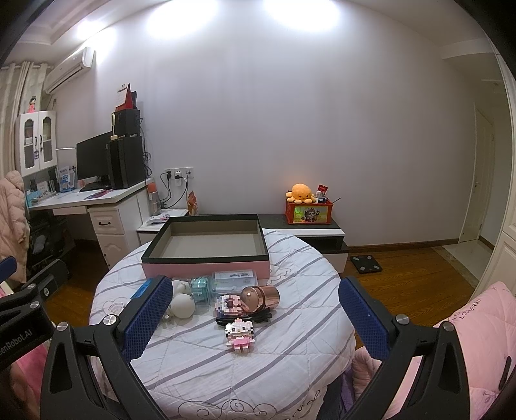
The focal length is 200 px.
<question>What depth direction, closer to the camera or farther from it, takes the box seen at (190, 247) to the orange plush? Answer in JSON.</question>
<answer>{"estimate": "farther"}</answer>
<question>Is the width of the orange plush larger than 3.8 in? Answer in JSON.</question>
<answer>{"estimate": true}</answer>
<question>Keeping the orange plush where it is, which way must the box seen at (190, 247) be moved to reach it, right or left? Answer in JSON.</question>
<answer>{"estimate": "right"}</answer>
